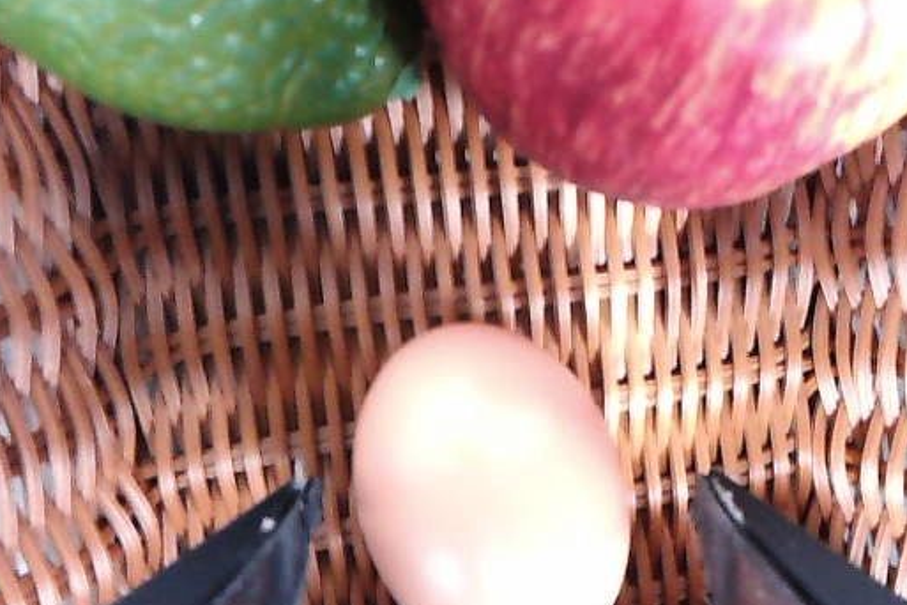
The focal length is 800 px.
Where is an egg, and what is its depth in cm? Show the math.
Position in the image: (494, 496)
Opposite edges: (368, 547), (614, 446)
Span in the image = sqrt((614 - 368)**2 + (547 - 446)**2) = 266 px
Physical span ~ 4.1 cm
Distance from the camera = focal length * physical span / span in the image = 800 * 4.1 / 266 = 12.3 cm
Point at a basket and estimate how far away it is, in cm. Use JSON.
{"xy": [167, 310], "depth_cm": 14.6}
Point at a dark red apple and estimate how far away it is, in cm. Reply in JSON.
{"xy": [678, 41], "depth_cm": 7.5}
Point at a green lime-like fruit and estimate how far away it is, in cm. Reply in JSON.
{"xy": [227, 6], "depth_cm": 9.4}
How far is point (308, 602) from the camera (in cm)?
16.0
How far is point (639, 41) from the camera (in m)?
0.076
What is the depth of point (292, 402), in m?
0.153
